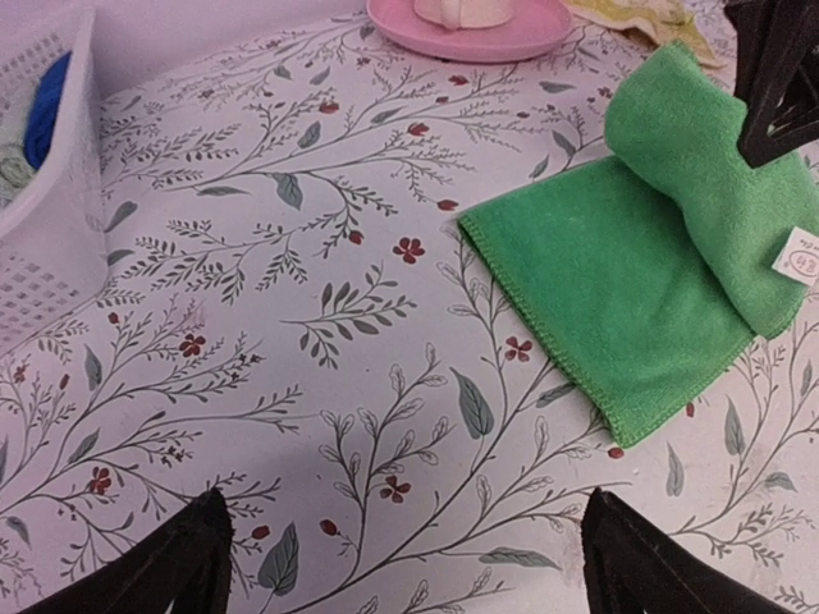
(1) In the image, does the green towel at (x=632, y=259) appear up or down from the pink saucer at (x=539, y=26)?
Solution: Down
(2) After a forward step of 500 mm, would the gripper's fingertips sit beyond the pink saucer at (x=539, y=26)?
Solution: Yes
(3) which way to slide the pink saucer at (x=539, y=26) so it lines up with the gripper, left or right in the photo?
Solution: Left
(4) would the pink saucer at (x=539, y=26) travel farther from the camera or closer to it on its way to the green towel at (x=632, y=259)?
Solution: Closer
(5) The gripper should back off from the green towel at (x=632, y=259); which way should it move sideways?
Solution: Left
